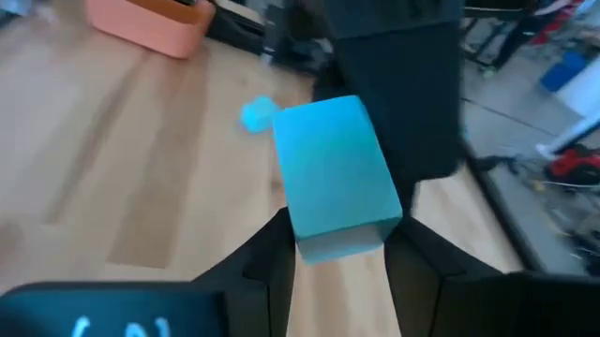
I'm curious how wide the cyan block at pixel x=344, y=207 is. Give it in millimetres. Just the number. 29
From where this photo was taken, how far away is the cyan block at pixel x=344, y=207? Give it in millimetres. Just the number. 81
Longest visible extent of the cyan block at pixel x=344, y=207? Give it in millimetres. Just the number. 50
